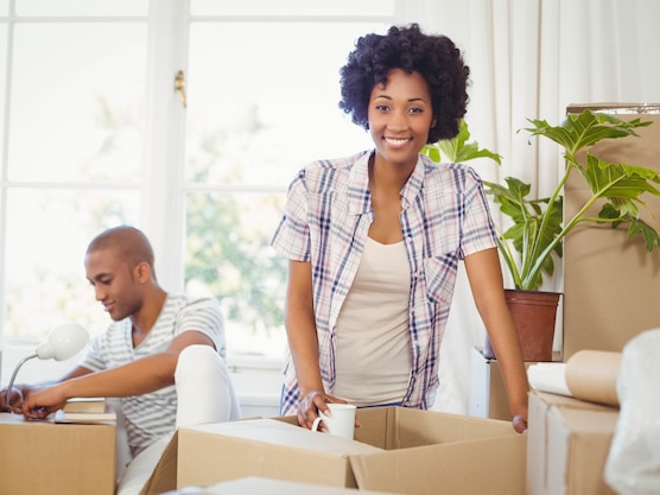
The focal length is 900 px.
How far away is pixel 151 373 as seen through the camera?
1.90 m

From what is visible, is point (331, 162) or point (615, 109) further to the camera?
point (615, 109)

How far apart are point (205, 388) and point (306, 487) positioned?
101 cm

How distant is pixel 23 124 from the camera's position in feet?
9.89

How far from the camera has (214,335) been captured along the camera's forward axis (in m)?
2.06

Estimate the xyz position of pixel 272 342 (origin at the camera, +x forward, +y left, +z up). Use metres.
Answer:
(2.93, 0.19, -0.31)

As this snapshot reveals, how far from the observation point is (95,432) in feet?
5.14

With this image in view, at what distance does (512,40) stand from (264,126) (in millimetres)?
838

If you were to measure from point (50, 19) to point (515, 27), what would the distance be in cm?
152

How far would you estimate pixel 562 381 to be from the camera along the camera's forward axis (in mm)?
903

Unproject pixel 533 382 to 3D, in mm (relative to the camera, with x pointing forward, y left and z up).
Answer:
(956, -216, -144)

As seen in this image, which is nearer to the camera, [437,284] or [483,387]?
[437,284]

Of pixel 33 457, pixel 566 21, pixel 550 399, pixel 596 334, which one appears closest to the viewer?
pixel 550 399

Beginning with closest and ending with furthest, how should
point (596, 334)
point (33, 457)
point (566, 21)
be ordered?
point (33, 457), point (596, 334), point (566, 21)

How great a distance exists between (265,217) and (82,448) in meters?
1.45

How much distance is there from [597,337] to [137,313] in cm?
108

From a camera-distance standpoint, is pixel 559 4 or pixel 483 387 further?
pixel 559 4

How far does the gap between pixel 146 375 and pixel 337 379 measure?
448 mm

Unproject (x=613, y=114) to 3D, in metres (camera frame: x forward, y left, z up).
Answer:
(2.07, -0.65, 0.31)

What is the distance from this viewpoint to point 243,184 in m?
2.92

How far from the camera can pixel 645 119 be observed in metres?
2.06

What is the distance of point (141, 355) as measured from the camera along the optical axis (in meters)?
2.09

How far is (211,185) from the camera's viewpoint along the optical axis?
9.57 feet
